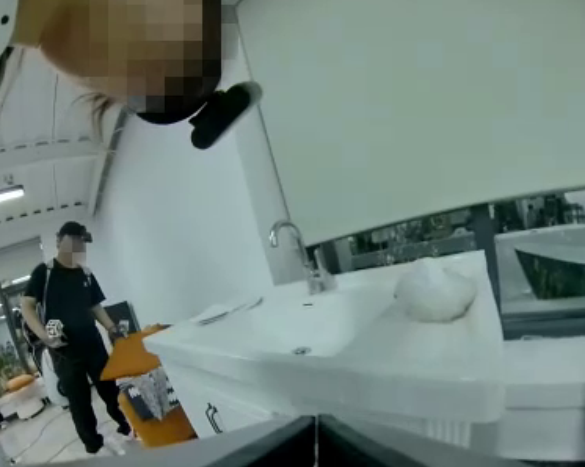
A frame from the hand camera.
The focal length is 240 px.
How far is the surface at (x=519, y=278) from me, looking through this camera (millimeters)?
Around 1003 mm
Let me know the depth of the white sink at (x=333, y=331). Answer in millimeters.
Around 605 mm
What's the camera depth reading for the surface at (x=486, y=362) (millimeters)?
Around 139 mm
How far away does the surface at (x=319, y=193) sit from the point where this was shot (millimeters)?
Around 1001 mm
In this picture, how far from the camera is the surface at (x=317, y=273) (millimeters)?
Around 745 mm
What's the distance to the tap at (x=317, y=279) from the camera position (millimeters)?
Around 752 mm
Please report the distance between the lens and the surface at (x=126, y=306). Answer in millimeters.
Around 2846 mm
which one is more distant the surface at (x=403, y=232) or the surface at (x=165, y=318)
The surface at (x=165, y=318)
